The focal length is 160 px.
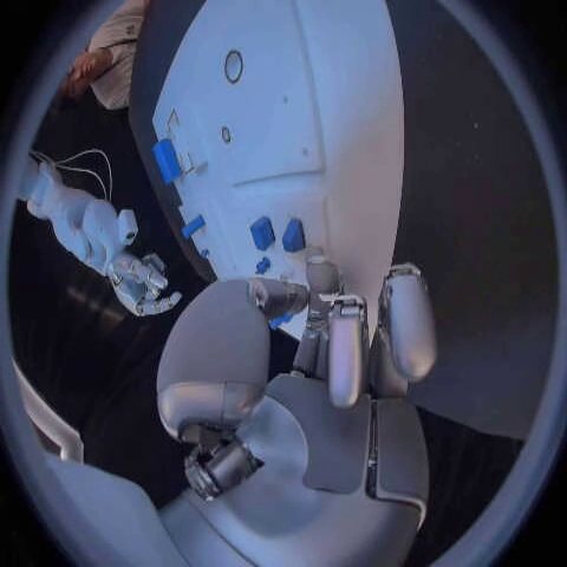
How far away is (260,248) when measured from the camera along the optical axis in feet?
0.51

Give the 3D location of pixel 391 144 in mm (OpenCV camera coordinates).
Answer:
(60, -62, 65)

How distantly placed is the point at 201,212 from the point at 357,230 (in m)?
0.25

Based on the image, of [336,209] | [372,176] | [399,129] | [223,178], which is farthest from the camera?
[223,178]

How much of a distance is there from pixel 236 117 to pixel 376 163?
0.11m

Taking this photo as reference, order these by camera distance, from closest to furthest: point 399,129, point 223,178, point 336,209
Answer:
1. point 399,129
2. point 336,209
3. point 223,178

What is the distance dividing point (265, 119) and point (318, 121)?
4.0cm

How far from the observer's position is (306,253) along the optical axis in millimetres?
143

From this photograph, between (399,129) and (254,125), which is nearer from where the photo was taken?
(399,129)

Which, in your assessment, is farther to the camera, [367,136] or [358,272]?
[358,272]

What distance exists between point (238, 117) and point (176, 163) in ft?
0.60

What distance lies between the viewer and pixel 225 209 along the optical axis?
0.20 m

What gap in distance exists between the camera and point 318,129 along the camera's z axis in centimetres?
8.2

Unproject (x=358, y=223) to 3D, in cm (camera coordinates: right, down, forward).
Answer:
(5.3, -3.4, 10.6)

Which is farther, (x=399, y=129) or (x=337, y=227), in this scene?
(x=337, y=227)

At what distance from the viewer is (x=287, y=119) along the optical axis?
86 mm

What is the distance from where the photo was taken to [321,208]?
114 mm

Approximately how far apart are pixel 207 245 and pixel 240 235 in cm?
14.2

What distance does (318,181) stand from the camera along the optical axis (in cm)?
10.6

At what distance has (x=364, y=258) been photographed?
0.12 meters

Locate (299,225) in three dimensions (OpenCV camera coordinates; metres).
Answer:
(0.012, -0.038, 0.127)

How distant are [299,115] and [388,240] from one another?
0.296 feet

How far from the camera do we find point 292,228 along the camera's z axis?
0.414 ft
